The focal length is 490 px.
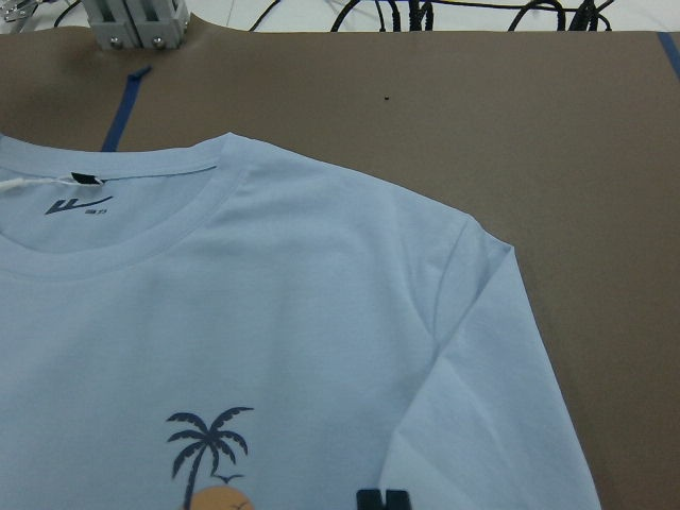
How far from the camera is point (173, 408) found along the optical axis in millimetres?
234

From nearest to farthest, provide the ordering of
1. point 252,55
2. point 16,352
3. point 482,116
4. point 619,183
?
point 16,352 → point 619,183 → point 482,116 → point 252,55

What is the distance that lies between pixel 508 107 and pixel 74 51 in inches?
13.07

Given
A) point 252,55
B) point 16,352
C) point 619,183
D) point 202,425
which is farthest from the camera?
point 252,55

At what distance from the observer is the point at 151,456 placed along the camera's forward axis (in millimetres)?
223

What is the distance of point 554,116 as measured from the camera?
1.104 ft

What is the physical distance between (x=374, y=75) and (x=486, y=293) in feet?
0.624

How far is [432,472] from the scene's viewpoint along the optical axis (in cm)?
20.8

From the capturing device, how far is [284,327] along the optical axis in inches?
10.07

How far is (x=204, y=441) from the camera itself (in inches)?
8.88

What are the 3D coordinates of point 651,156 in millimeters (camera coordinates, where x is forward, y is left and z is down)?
(315, -200, -62)

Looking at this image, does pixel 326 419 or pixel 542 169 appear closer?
pixel 326 419

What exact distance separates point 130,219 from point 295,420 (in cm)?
15.9

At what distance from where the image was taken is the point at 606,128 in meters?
0.329

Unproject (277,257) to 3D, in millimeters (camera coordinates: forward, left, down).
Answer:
(279, 36, 2)

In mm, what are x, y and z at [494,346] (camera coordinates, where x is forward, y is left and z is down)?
(248, -77, 47)

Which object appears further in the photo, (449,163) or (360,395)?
(449,163)

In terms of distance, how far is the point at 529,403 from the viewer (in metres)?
0.232

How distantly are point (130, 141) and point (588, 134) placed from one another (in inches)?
12.09

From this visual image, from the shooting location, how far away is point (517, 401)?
0.232m

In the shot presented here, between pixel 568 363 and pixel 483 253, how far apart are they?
0.072 m

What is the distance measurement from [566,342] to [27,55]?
0.434 m
